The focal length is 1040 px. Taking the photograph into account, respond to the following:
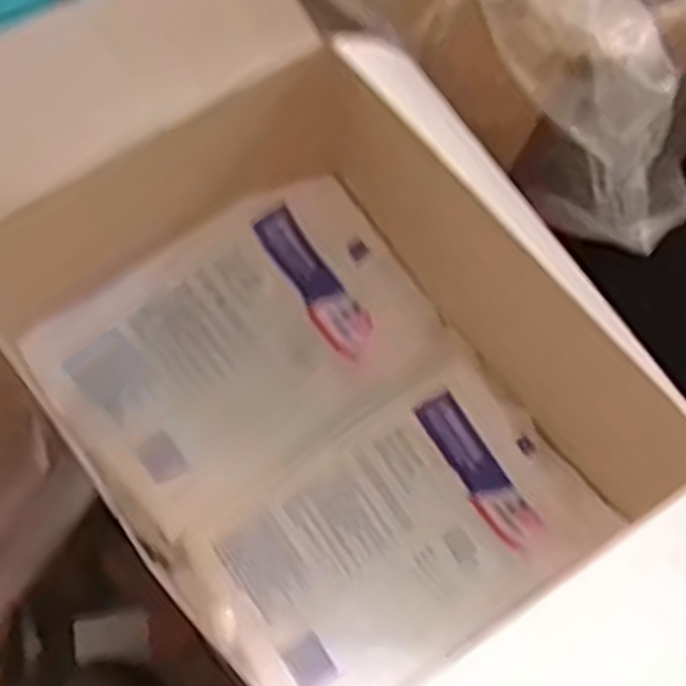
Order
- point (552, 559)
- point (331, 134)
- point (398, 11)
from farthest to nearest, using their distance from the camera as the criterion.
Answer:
point (398, 11) → point (331, 134) → point (552, 559)

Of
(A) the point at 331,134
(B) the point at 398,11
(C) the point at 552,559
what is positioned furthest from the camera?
(B) the point at 398,11

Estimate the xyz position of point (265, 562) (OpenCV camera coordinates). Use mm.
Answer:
(-37, 105, 492)

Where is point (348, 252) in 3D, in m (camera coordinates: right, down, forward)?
(0.003, -0.049, 0.560)

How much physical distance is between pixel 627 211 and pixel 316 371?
0.610 ft

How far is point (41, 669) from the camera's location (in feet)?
3.160

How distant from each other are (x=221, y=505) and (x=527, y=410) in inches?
6.32

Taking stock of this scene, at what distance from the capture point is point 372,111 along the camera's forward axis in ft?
1.600

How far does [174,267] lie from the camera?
0.554 meters

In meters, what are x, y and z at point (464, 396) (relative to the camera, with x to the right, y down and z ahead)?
(0.062, 0.027, 0.526)

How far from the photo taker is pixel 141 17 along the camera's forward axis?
0.630m

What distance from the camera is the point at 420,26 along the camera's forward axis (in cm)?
59.4

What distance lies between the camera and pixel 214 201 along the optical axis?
55.8 cm

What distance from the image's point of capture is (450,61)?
0.591 metres

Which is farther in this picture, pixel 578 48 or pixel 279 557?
pixel 578 48

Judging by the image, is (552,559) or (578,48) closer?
(552,559)

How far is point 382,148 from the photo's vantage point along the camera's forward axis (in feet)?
1.656

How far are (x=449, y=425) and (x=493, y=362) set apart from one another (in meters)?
0.040

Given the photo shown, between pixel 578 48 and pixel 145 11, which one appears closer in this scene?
pixel 578 48

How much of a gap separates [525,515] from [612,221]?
0.167 meters

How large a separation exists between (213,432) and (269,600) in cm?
8.8

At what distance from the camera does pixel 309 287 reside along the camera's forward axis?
0.557 meters

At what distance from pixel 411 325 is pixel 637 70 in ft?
0.572
